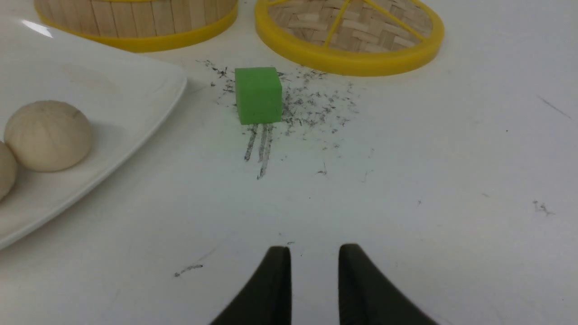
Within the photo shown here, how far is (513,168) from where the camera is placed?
327mm

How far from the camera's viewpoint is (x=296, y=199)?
0.288 metres

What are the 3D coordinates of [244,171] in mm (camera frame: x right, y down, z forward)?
(-40, 1, 305)

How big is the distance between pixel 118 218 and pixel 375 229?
0.167 m

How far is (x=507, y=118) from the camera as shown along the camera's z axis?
1.237ft

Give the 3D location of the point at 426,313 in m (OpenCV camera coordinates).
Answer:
(0.072, 0.081, 0.232)

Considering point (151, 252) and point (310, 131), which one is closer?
point (151, 252)

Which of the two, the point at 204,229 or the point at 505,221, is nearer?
the point at 204,229

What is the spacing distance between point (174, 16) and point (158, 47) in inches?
1.43

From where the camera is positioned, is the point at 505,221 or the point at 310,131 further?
the point at 310,131

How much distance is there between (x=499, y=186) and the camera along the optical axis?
1.020 ft

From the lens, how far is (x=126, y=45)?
0.412 meters

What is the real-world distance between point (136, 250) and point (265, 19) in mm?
305

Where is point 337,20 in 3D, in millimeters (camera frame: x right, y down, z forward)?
(42, -158, 435)

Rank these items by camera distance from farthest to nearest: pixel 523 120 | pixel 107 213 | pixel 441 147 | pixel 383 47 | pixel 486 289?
1. pixel 383 47
2. pixel 523 120
3. pixel 441 147
4. pixel 107 213
5. pixel 486 289

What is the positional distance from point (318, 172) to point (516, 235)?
0.142 m

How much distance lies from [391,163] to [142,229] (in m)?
0.188

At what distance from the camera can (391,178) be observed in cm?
31.0

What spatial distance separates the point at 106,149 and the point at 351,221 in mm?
186

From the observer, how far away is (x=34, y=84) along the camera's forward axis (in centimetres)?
35.7

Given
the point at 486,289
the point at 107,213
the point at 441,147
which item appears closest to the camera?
the point at 486,289

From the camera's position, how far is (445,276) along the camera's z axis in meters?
0.250

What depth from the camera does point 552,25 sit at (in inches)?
21.32
